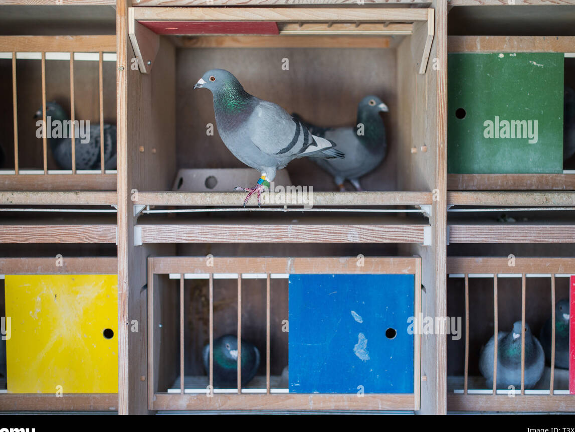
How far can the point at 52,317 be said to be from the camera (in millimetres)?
1299

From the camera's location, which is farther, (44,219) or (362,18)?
(44,219)

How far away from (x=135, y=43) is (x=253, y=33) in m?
0.36

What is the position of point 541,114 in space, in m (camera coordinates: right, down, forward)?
(0.72, -0.29, 1.31)

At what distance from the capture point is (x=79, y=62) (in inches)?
67.1

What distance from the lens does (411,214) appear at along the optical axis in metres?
1.60

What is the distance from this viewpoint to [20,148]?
1.72m

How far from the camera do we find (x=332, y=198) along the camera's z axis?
122 cm

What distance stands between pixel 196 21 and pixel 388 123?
82cm

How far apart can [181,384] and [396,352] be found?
24.8 inches

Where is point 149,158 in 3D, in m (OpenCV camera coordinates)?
(-0.42, -0.17, 1.40)

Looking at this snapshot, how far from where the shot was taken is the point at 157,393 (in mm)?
1358

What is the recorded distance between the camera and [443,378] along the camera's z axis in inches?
48.4

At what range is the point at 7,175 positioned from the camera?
1347 mm

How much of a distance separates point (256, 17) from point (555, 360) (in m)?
1.39

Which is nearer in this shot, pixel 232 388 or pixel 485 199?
pixel 485 199

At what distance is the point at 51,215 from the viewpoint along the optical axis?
1716 mm

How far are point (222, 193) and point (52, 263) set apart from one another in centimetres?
52

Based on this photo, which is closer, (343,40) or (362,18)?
(362,18)

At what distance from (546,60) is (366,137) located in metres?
0.57

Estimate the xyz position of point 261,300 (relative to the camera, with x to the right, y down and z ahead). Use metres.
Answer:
(-0.10, 0.33, 1.78)
